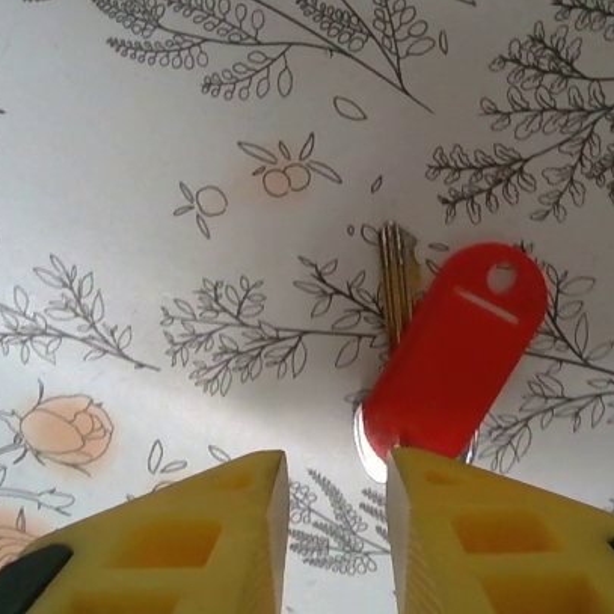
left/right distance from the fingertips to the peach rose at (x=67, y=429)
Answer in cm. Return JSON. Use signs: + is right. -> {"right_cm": -5.6}
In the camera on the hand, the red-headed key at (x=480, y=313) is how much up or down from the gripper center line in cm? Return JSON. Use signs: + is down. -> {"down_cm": -1.4}
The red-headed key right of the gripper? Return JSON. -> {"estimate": true}
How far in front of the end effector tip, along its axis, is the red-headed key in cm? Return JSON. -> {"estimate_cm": 2.6}
